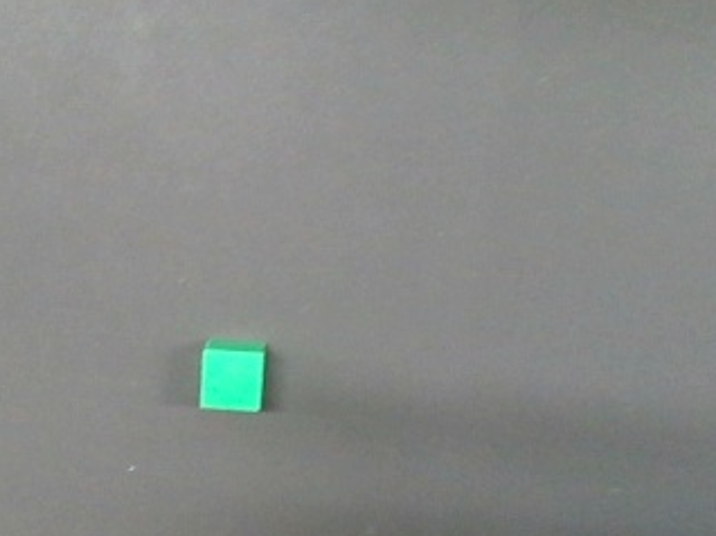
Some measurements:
> Was the camera aimed too far right to have the green cube at x=235, y=363 centred?
Yes.
> Would a gripper starting at the left edge of the image have more or less risk of hitting the green cube at x=235, y=363 than one at the right edge?
More.
